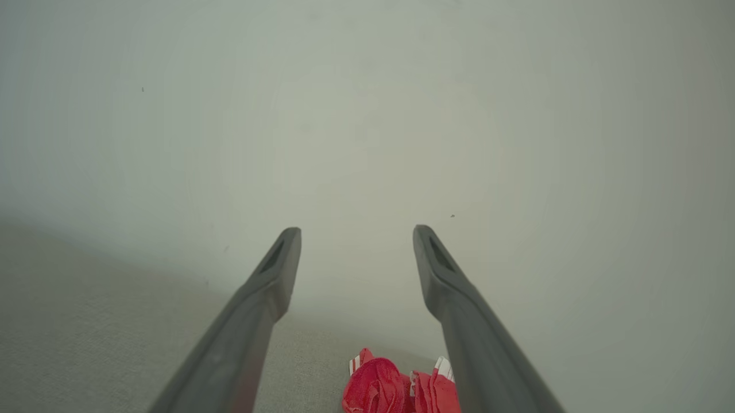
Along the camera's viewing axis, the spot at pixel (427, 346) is 59.5 centimetres out.
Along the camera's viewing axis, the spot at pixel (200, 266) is 56.7 centimetres out.
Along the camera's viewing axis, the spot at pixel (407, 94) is 46.6 centimetres out.
